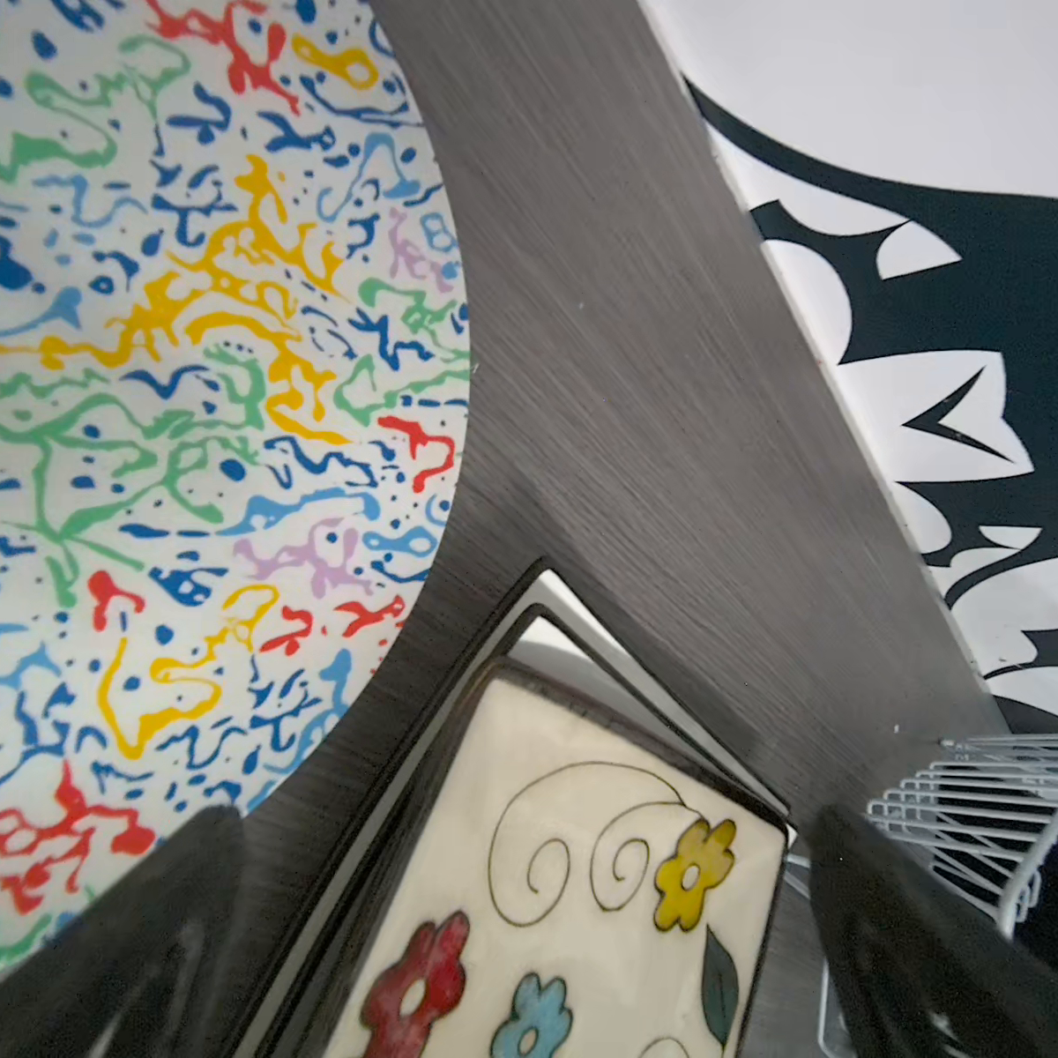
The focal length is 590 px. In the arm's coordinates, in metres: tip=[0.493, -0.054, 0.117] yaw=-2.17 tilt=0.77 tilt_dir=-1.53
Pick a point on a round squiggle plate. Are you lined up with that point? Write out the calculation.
Round squiggle plate: at (60, 314)
Where the gripper would land if lowered vertically: (316, 695)
Error right in the picture ~ -0.055 m
Error up in the picture ~ 0.089 m
Picture right, in the arm's axes = (cos(yaw), sin(yaw)) = (cos(-2.17), sin(-2.17)) = (-0.564, -0.826)
Picture up, in the arm's axes = (-sin(yaw), cos(yaw)) = (0.826, -0.564)
Move = error right * picture right + error up * picture up = -0.055 * (-0.564, -0.826) + 0.089 * (0.826, -0.564) = (0.105, -0.005) m
Goal = tip + move = (0.493, -0.054) + (0.105, -0.005) = (0.598, -0.059) m
Distance to move = sqrt(0.105**2 + (-0.005)**2) = 0.105 m
Lined up (within 0.02 m)? 0.105 >= 0.02, so no
